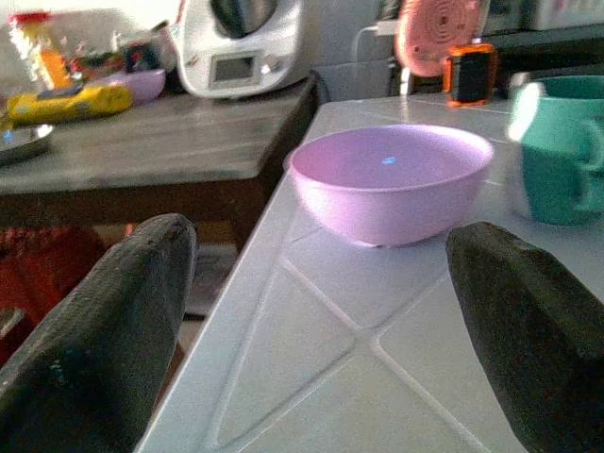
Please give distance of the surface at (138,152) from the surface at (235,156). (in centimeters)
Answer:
18.4 centimeters
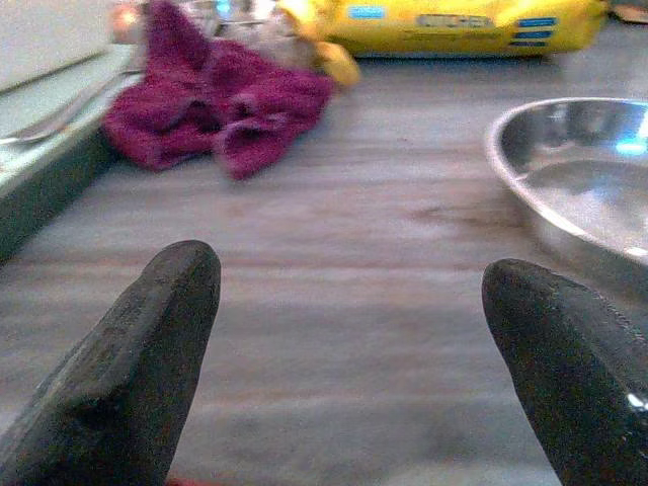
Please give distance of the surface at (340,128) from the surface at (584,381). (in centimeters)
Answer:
21.9 centimeters
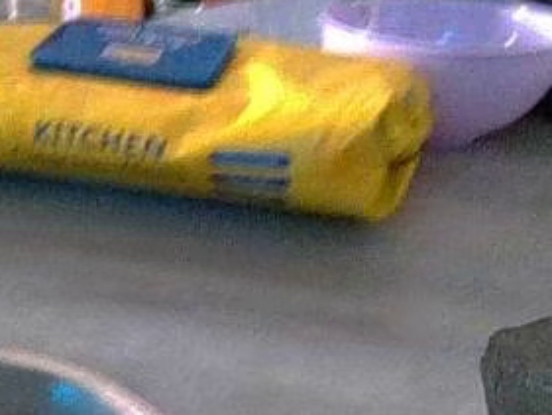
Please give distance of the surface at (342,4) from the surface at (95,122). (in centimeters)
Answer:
22.1 centimeters
